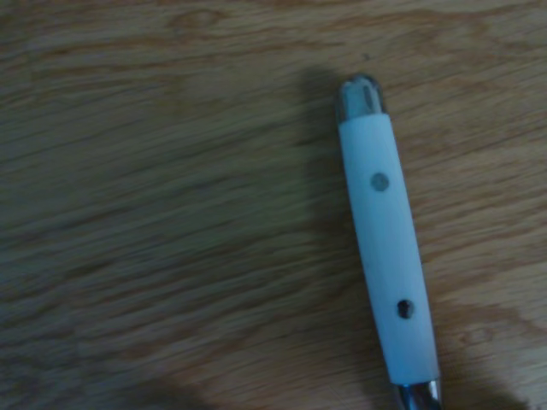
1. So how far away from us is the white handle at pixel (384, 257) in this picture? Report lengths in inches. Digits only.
5.4
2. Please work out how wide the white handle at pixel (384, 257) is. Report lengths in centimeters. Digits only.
1.5
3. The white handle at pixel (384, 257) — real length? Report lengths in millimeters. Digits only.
73
